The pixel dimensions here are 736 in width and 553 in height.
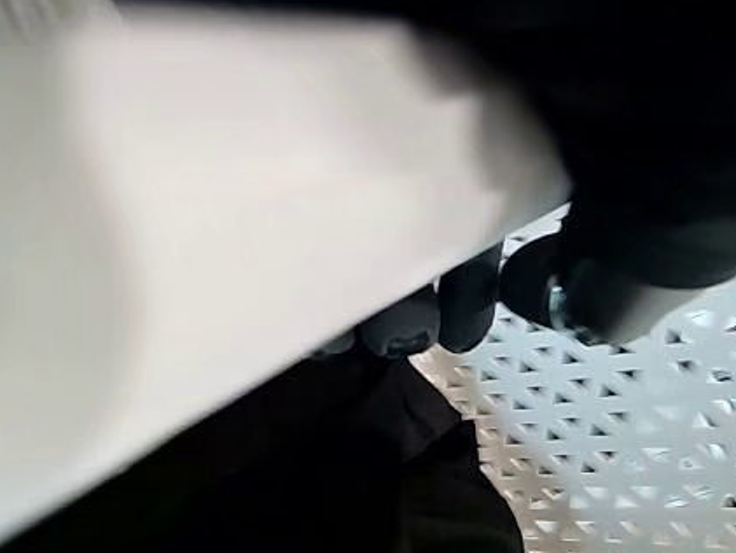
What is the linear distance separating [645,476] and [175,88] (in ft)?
0.76

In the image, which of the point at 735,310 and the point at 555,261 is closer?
the point at 555,261

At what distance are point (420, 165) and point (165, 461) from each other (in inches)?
4.32

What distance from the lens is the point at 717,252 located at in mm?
69

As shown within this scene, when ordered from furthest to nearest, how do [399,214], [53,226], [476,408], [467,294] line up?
[476,408] > [467,294] > [399,214] > [53,226]

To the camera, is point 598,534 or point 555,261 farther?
point 598,534

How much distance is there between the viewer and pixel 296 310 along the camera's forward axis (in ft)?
0.21

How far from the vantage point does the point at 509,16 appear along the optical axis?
52 millimetres

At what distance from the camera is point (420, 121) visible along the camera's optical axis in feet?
0.23

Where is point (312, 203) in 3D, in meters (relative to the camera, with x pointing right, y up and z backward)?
(-0.006, 0.008, -0.062)

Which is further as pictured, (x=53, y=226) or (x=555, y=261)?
(x=555, y=261)

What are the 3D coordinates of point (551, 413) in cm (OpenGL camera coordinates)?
(7.8, -5.9, -23.1)

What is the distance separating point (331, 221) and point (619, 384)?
0.18 metres

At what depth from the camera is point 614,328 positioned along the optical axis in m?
0.09

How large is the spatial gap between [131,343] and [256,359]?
0.55 inches

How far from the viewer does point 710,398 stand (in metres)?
0.19

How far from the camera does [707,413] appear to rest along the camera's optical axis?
0.19m

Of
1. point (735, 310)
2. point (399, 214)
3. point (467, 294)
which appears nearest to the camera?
point (399, 214)

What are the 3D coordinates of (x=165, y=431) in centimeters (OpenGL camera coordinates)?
(-2.0, -1.5, -5.5)

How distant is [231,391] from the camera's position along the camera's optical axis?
61mm

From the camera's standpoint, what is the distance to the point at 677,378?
195mm
